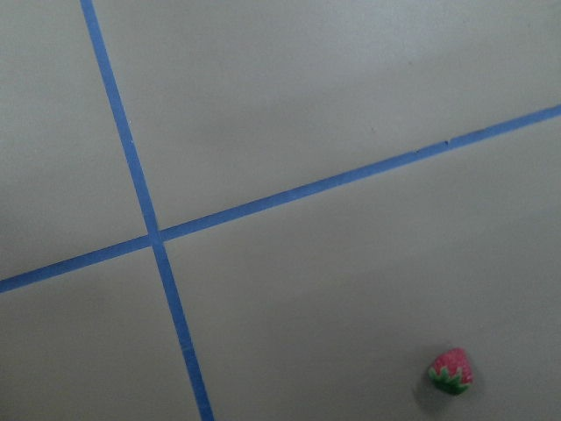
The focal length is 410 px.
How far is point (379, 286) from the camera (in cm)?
34.4
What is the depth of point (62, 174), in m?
0.339
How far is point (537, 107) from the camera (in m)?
0.372
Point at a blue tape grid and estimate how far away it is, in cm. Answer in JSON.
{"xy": [154, 240], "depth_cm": 33.7}
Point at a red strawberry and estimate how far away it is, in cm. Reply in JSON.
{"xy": [450, 376], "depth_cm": 31.1}
